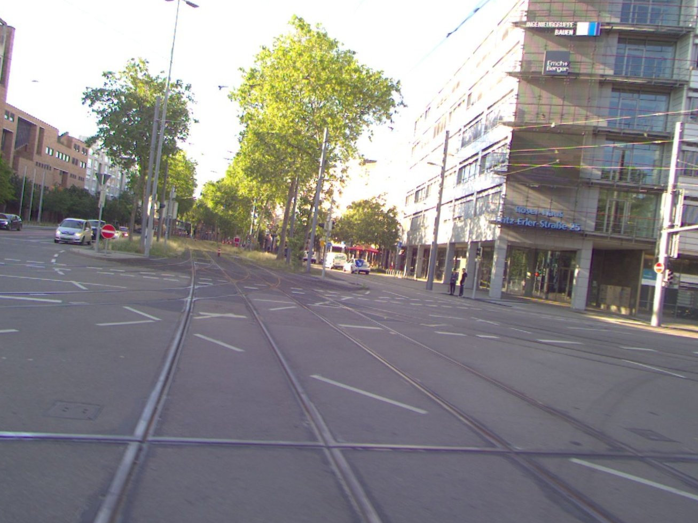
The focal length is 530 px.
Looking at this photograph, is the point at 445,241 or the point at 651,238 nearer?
the point at 651,238

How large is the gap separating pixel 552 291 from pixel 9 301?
49152 millimetres

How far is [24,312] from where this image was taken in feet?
26.2

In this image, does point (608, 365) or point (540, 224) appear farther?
point (540, 224)

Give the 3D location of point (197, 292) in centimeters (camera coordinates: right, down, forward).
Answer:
(-420, 83, 1430)

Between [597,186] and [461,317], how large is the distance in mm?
22153

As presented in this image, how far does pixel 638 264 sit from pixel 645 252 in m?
0.93

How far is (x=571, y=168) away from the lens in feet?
114

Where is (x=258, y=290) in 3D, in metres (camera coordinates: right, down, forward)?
(-3.12, 0.95, 17.95)

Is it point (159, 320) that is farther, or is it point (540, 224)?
point (540, 224)

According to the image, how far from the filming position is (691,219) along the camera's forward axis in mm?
34412

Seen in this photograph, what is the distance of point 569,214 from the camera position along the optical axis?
36005 millimetres

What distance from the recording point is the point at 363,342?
9.80 metres

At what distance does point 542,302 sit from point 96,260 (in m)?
29.8

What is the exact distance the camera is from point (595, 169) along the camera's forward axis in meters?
35.8

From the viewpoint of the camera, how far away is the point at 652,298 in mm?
36683

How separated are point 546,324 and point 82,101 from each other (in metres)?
33.4

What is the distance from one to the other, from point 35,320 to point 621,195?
38117mm

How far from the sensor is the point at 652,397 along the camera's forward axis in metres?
8.42

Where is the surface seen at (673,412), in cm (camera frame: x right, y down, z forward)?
(440, 198, 751)

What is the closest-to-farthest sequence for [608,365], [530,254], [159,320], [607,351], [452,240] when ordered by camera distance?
[159,320] < [608,365] < [607,351] < [530,254] < [452,240]

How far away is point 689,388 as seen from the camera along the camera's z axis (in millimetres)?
9819

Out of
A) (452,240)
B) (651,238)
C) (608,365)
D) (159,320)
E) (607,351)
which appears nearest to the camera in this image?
(159,320)
